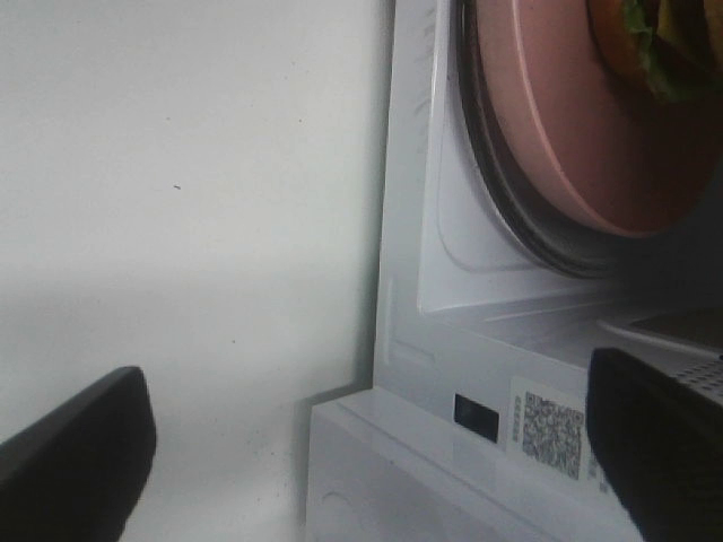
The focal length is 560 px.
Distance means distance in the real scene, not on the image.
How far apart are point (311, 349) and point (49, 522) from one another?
18.2cm

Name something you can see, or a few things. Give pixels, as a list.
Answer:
- burger (661, 46)
- plate (565, 136)

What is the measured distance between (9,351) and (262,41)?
0.467 feet

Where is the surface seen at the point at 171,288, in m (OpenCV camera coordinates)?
(-0.073, 0.014, 0.216)

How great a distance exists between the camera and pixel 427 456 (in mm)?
196

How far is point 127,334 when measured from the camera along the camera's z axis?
21.0cm

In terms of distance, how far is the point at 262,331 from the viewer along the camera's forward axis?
9.61 inches

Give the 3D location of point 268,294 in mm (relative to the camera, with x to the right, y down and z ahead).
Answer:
(-40, 18, 242)

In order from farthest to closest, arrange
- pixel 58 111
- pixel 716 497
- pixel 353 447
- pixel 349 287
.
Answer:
pixel 349 287 → pixel 353 447 → pixel 58 111 → pixel 716 497

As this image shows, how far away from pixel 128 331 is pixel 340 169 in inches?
4.31

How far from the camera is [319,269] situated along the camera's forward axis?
0.255m

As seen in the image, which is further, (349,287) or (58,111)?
(349,287)

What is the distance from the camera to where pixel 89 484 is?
0.092 m

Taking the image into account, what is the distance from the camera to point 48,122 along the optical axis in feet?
0.601

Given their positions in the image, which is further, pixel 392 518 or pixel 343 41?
pixel 343 41

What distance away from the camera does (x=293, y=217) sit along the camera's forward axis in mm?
242

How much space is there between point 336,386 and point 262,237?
0.085 metres

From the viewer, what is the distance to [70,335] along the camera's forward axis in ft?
0.649
